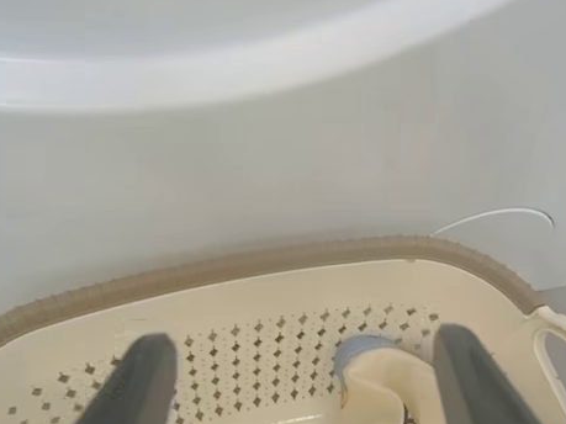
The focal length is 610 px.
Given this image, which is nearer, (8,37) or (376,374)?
(8,37)

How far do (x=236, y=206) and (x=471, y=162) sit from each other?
0.378ft

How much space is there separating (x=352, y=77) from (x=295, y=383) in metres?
0.20

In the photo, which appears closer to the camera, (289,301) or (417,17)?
(417,17)

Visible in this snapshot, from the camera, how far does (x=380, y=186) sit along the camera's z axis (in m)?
0.29

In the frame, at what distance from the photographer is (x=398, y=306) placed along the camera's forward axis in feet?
1.06

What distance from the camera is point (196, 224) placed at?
0.28 metres

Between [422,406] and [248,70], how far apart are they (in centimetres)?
17.6

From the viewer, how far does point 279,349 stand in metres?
0.34

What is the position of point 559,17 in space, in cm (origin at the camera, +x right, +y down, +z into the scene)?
(10.6, -7.4, 22.6)

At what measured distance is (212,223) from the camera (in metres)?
0.28

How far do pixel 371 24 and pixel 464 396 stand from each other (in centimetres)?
17.4

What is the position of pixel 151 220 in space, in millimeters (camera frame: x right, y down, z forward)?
(-58, 4, 273)

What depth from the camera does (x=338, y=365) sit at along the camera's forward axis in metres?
0.34

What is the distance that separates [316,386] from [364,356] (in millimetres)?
45

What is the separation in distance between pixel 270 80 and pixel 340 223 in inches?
3.95

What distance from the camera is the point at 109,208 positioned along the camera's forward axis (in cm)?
26.1

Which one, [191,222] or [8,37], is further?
[191,222]

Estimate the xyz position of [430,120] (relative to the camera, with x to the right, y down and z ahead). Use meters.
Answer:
(0.064, -0.039, 0.258)

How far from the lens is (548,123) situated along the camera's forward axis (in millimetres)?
276

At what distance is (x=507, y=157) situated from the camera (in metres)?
0.29
